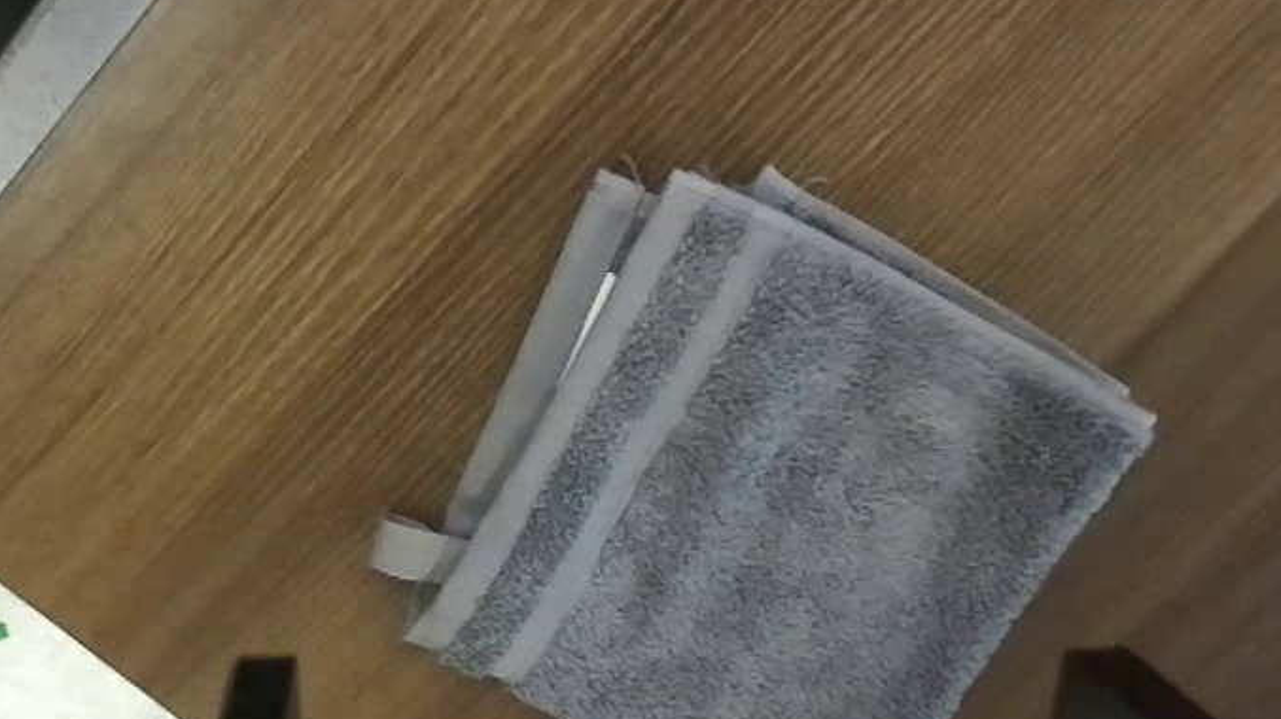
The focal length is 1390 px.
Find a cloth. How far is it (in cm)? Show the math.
Pixel: (814, 472)
Opposite edges: (558, 379), (988, 655)
Size in the image = √((988 - 558)² + (655 - 379)²) = 511 px
Actual size ≈ 17.2 cm
Distance from the camera = focal length × actual size / size in the image = 1390 × 17.2 / 511 = 46.8 cm
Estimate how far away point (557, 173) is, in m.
0.411
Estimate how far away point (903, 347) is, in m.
0.419
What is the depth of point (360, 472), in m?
0.443
